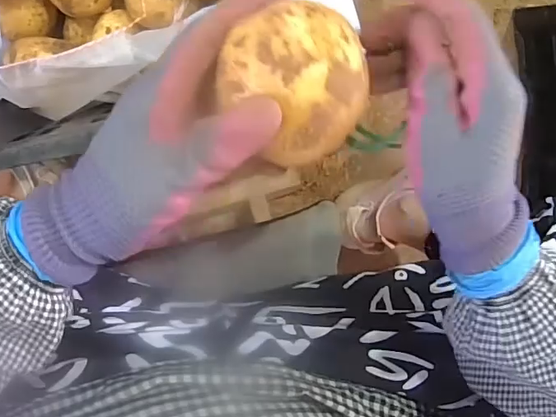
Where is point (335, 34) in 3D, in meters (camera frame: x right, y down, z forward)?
(0.026, -0.076, 0.214)

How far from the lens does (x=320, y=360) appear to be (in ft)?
1.207

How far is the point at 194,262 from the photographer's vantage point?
488mm

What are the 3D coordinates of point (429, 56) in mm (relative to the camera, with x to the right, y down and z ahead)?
(75, -72, 232)

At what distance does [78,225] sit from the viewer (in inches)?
8.67

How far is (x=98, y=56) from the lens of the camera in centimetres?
32.3

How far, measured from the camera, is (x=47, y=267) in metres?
0.225

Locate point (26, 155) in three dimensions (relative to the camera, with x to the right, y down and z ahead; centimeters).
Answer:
(-18.5, -3.6, 34.1)

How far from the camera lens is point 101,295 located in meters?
0.381

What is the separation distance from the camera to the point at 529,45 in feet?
2.199

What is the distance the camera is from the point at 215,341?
0.374 meters

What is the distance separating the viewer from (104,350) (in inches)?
13.35
